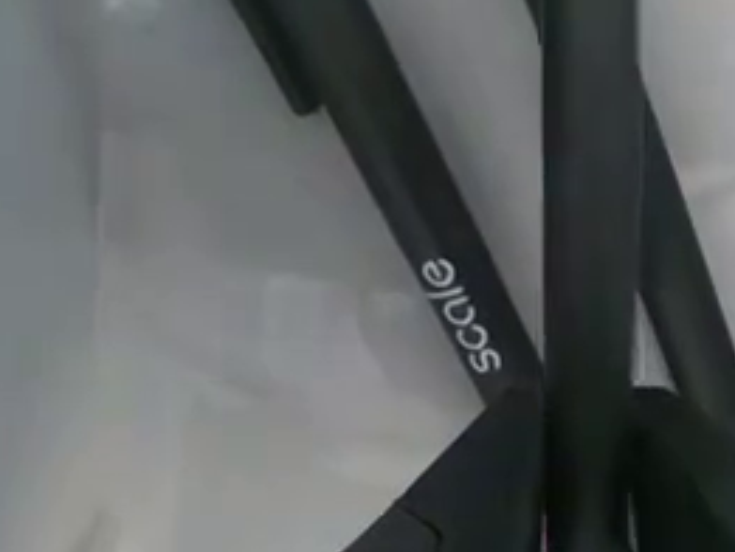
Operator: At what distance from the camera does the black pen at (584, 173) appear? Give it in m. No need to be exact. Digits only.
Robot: 0.09
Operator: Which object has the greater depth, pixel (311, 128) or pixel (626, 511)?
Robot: pixel (311, 128)
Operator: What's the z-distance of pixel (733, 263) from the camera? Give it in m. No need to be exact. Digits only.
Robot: 0.12
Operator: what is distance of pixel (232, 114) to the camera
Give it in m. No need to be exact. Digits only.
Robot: 0.12
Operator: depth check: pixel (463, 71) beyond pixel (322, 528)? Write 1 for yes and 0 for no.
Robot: 0
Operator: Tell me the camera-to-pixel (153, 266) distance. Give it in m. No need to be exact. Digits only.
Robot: 0.12
